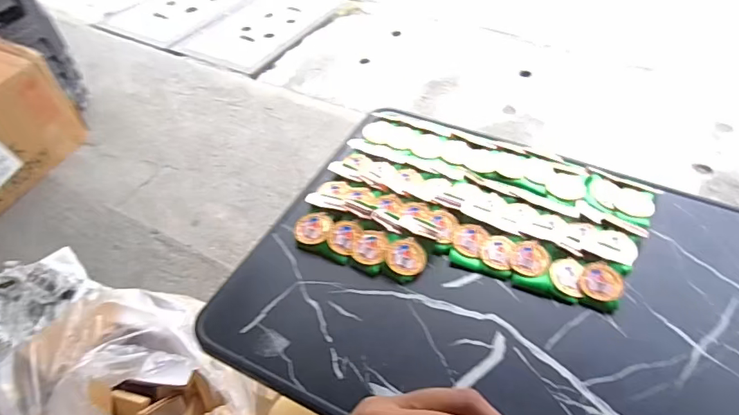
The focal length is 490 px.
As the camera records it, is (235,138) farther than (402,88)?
No

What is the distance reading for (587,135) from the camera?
73.42 inches

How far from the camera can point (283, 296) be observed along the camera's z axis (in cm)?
45.6

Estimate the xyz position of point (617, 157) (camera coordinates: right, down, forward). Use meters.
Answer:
(0.886, -0.175, 1.771)

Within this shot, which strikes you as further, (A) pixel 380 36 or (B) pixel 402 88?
(A) pixel 380 36

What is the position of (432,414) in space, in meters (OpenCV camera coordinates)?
(0.027, 0.089, 0.205)

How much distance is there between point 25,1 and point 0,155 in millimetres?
681

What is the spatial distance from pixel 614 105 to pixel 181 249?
5.583ft

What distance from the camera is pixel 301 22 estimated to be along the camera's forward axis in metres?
2.376

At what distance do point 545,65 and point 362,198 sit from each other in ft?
6.017

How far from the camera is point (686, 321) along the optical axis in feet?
1.433

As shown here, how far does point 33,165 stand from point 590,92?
191.2 cm

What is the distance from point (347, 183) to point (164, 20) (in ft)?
7.341

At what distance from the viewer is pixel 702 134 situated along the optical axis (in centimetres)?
180.0

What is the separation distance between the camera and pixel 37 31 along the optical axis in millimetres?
1533

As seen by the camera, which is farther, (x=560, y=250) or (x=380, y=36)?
(x=380, y=36)

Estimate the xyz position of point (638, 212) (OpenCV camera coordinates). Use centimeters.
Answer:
(28.4, 0.6, 52.1)

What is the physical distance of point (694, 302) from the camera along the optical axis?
1.475ft

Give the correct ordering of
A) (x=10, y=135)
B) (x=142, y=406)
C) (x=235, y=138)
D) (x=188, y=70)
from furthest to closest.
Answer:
(x=188, y=70) → (x=235, y=138) → (x=10, y=135) → (x=142, y=406)

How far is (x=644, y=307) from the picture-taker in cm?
44.7

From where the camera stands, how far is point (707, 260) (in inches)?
19.11

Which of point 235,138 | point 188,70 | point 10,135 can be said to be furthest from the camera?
point 188,70

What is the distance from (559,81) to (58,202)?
1831 millimetres
